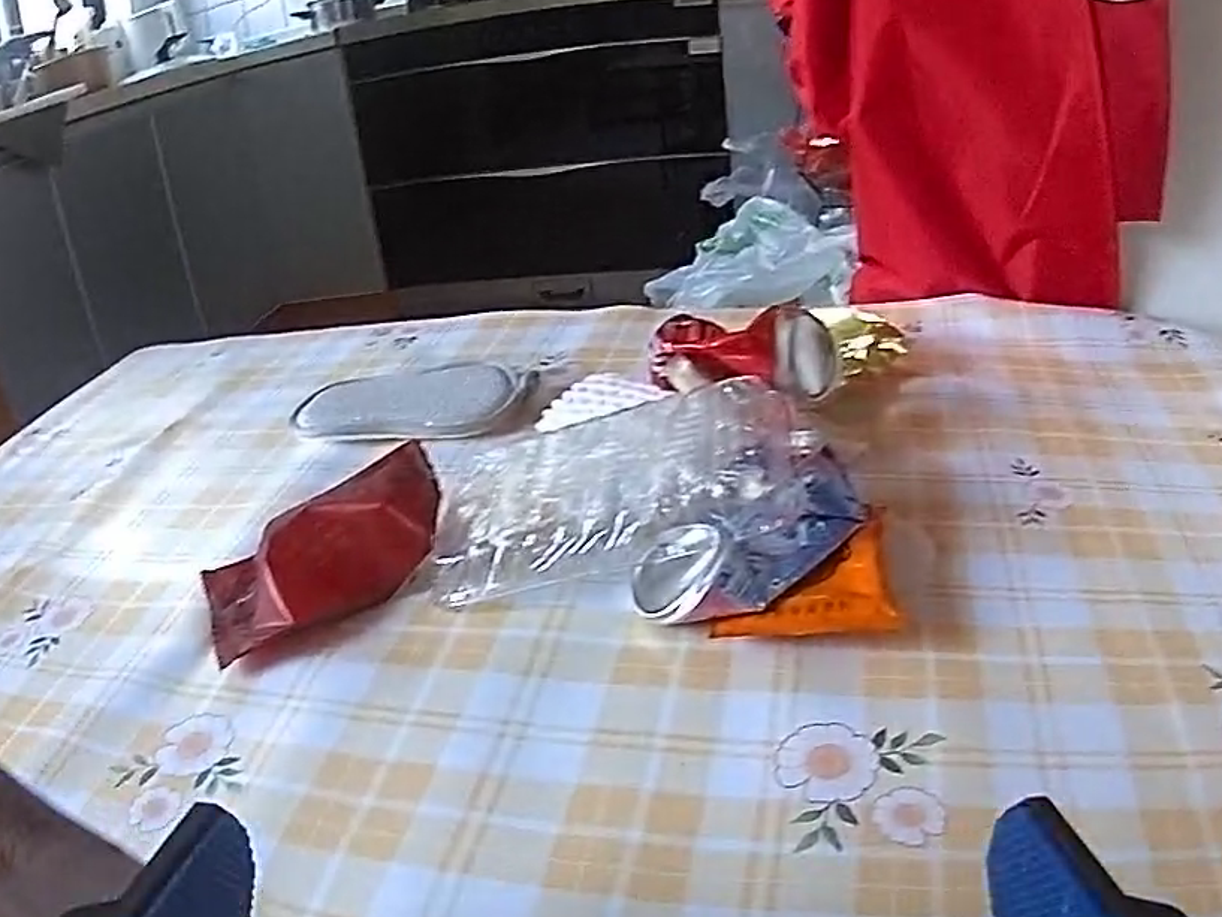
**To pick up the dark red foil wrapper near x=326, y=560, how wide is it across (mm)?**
58 millimeters

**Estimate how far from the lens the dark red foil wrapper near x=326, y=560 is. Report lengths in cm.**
42.5 centimeters

